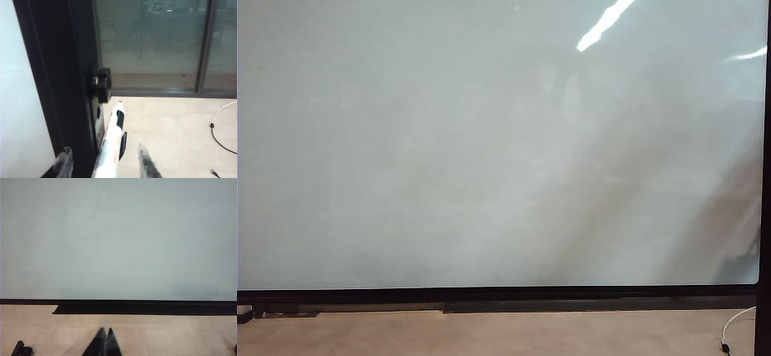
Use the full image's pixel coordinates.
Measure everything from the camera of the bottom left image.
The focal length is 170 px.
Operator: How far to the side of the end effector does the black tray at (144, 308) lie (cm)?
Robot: Maybe 7.5 cm right.
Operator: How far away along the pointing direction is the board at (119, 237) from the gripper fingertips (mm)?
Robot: Around 366 mm to go.
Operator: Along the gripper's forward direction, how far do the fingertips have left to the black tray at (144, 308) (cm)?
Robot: Roughly 31.8 cm.
